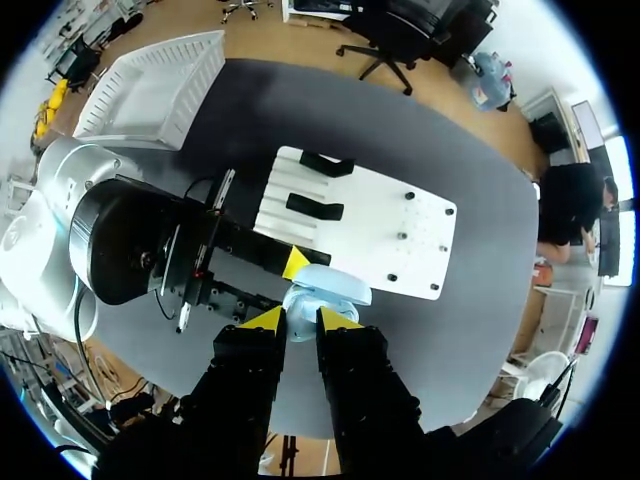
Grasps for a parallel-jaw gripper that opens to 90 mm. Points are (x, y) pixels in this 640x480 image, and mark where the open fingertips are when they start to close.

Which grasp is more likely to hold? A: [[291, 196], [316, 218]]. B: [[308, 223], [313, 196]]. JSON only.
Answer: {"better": "B", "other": "finger_hits_object"}

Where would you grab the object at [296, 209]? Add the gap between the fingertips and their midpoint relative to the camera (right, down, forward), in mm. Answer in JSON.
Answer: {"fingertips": [[308, 225], [317, 194]], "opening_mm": 43, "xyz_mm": [6, -30, 269]}

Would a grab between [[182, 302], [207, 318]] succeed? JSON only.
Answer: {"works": true}

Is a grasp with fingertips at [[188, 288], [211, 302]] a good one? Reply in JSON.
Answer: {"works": true}

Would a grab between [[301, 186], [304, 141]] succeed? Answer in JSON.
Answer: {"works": true}

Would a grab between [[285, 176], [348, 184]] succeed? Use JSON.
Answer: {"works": false, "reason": "slips"}

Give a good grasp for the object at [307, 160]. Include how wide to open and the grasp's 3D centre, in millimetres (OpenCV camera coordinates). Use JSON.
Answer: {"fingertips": [[321, 182], [328, 154]], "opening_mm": 42, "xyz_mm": [22, -87, 273]}

